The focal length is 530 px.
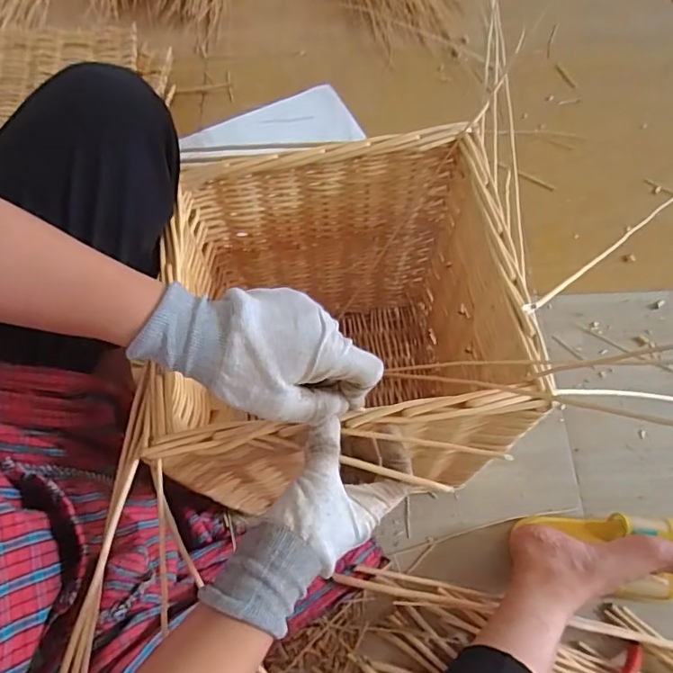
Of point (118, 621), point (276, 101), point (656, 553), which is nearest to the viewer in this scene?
point (118, 621)

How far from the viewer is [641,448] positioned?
76.6cm

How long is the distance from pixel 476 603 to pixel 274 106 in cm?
94.0

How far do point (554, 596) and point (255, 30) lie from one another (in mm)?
1199

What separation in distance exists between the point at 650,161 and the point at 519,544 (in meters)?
0.748

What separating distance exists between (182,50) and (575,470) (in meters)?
1.116

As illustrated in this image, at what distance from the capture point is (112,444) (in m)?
0.505

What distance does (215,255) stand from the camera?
0.647m

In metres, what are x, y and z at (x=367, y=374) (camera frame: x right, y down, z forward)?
(0.021, 0.026, 0.359)

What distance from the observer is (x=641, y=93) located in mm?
1040

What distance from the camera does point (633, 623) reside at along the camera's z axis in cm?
66.2

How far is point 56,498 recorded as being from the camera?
0.399 metres

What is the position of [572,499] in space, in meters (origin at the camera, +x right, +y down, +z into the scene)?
(0.333, 0.230, 0.741)

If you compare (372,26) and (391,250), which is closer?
(391,250)

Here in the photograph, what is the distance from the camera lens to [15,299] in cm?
31.8

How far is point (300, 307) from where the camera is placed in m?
0.358

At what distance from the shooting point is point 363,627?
2.212 ft

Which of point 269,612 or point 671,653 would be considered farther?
point 671,653

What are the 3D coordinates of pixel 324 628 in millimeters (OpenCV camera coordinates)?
(-16, 374, 675)

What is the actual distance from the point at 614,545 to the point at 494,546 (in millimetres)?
146

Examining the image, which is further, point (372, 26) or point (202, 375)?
point (372, 26)

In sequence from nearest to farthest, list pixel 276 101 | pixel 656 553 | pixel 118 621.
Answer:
pixel 118 621 < pixel 656 553 < pixel 276 101

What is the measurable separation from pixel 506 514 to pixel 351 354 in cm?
50.6
